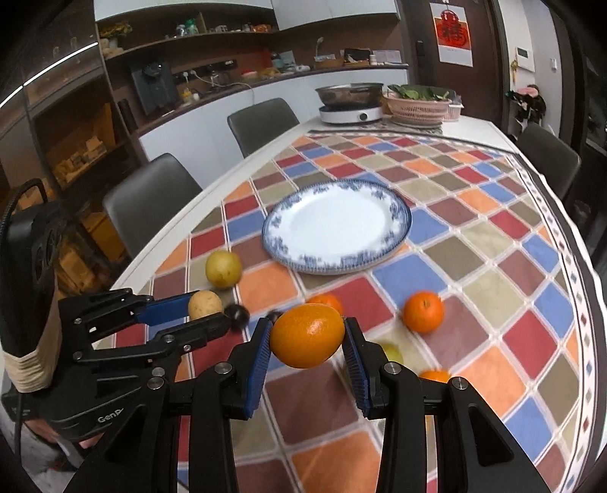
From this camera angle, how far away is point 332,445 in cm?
14.6

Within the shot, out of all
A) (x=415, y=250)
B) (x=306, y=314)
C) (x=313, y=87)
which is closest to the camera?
(x=306, y=314)

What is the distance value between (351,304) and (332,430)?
5.07 inches

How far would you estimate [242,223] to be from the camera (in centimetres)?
39.4

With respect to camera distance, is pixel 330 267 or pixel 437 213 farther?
pixel 437 213

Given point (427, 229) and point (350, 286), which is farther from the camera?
point (427, 229)

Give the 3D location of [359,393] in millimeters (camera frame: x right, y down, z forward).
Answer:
(19, 47, 73)

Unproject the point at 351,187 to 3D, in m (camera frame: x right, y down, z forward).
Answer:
(0.076, -0.128, 0.387)

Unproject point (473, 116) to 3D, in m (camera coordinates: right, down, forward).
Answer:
(1.597, -1.393, 1.485)

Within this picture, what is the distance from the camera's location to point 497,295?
200 millimetres

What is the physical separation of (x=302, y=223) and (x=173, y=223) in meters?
0.318

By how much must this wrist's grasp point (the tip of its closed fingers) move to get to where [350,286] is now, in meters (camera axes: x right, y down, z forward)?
(0.048, -0.009, 0.128)

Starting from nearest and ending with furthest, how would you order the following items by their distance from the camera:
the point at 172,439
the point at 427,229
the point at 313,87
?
the point at 172,439
the point at 427,229
the point at 313,87

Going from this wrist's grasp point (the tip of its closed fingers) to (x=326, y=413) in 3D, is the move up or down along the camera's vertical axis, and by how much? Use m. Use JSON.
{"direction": "down", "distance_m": 0.092}

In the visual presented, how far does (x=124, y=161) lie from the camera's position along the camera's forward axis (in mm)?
1055

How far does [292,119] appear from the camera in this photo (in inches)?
38.19

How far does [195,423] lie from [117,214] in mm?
911

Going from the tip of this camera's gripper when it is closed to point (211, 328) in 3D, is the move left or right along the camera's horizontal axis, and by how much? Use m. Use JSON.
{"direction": "left", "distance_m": 0.062}

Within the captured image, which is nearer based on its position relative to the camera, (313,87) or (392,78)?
(392,78)

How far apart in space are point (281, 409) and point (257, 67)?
7.919 feet

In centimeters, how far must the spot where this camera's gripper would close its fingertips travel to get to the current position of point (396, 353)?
7.6

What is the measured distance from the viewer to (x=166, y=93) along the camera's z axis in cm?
95.5

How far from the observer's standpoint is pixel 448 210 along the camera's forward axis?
12.38 inches

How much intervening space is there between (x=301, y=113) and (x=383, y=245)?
181.6 cm

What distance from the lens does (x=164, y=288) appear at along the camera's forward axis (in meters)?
0.319

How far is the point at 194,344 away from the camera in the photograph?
118 mm

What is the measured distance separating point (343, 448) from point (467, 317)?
173 mm
